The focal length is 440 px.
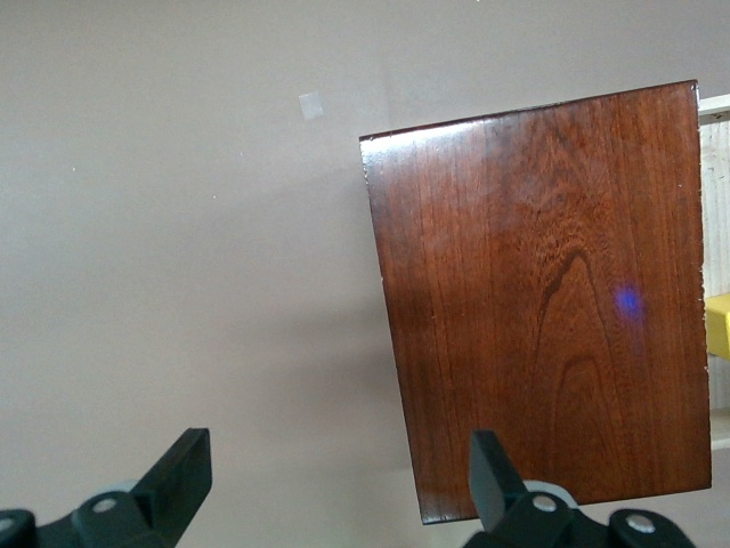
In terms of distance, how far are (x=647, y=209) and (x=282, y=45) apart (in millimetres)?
429

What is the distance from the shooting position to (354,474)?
23.92 inches

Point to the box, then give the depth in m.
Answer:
(548,297), 0.354 m

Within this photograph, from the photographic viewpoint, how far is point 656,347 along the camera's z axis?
14.11 inches

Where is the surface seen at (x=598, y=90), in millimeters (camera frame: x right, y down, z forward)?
(272, -223, 519)

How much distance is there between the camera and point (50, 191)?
1.826 feet

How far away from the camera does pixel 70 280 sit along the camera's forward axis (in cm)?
57.5

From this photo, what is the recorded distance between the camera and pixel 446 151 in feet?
1.109

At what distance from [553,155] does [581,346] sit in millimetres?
155

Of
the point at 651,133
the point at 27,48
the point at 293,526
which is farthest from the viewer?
the point at 293,526

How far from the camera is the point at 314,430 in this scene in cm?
59.8

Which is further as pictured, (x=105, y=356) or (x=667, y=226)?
(x=105, y=356)

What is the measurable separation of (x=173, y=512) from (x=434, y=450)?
0.291m

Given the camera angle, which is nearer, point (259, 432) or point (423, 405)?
point (423, 405)

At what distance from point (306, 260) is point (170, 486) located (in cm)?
44.8

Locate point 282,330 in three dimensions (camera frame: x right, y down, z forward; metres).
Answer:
(-0.112, 0.067, 0.577)

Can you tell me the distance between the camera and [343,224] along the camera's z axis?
0.553 meters

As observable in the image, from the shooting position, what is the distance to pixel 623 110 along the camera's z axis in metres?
0.329
